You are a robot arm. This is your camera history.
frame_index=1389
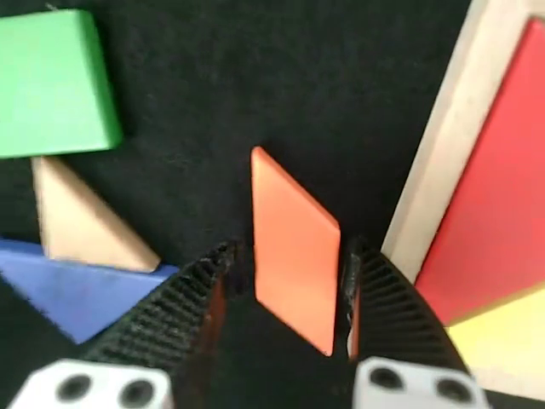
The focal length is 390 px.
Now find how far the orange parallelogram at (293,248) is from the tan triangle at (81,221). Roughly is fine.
66 millimeters
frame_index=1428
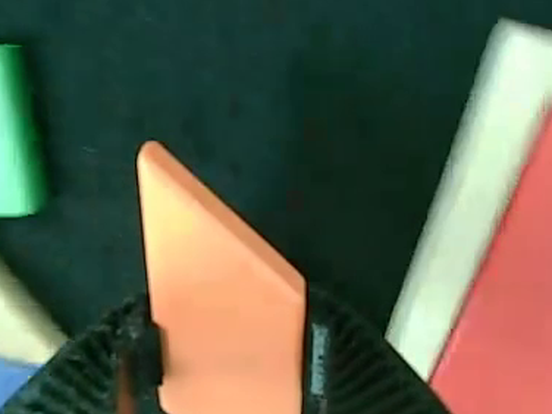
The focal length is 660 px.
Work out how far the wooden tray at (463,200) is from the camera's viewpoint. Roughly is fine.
146 millimeters
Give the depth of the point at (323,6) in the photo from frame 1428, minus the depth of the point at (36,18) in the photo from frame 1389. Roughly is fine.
42 millimeters
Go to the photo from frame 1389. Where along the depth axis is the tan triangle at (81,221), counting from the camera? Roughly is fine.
120 millimeters
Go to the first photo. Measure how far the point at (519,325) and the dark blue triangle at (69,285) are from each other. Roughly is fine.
150 millimeters
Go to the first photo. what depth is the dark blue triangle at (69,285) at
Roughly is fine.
131 millimeters
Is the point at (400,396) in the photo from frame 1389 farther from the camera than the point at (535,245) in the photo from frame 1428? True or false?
False
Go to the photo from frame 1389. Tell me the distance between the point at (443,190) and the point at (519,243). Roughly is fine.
30 millimeters
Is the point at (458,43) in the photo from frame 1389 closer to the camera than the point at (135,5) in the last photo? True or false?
True
